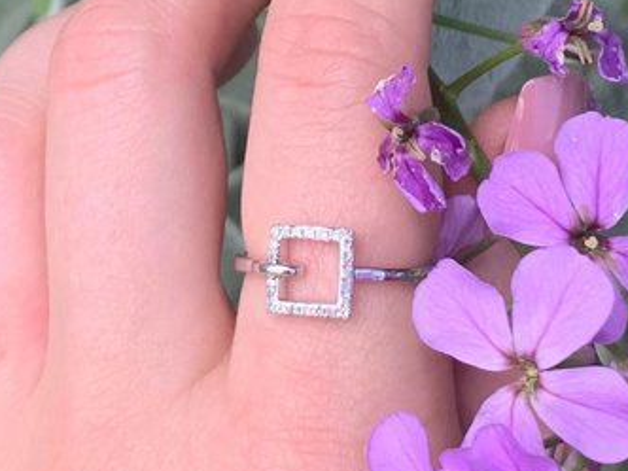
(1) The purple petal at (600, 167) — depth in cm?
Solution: 23.0 cm
